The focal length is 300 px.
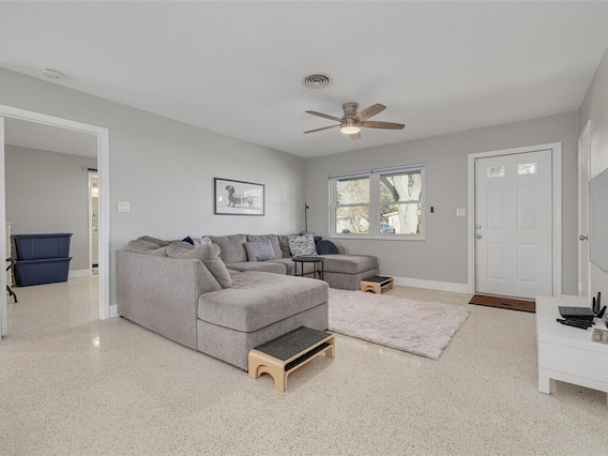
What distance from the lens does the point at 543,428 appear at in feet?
4.92

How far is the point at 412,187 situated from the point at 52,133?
18.8 ft

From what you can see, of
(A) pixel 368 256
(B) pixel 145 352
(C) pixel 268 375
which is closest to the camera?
(C) pixel 268 375

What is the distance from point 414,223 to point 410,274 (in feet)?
2.84

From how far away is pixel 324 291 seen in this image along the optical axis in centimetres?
277

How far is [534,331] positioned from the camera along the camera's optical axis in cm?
284

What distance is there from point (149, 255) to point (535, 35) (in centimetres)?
368

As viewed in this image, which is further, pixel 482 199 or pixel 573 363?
pixel 482 199

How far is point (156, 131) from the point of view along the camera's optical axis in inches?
153

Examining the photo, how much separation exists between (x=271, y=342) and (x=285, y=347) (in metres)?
0.15

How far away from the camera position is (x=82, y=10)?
78.6 inches

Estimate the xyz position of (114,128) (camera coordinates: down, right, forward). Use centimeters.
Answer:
(-112, -214, 347)

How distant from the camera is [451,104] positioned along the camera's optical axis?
3442mm

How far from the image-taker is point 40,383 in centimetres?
203

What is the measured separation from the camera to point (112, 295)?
3443mm

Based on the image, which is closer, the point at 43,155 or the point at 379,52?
the point at 379,52

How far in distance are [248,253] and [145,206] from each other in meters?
1.59

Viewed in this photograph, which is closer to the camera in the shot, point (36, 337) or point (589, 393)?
point (589, 393)

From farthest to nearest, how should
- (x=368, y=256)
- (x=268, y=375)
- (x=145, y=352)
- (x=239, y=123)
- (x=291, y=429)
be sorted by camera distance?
(x=368, y=256), (x=239, y=123), (x=145, y=352), (x=268, y=375), (x=291, y=429)

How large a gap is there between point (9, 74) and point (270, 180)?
3480mm

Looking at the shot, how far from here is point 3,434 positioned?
5.11 ft

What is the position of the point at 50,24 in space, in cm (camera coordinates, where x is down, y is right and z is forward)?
(-141, -175, 215)

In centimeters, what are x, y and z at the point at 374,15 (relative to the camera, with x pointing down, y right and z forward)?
(-141, 47, 198)
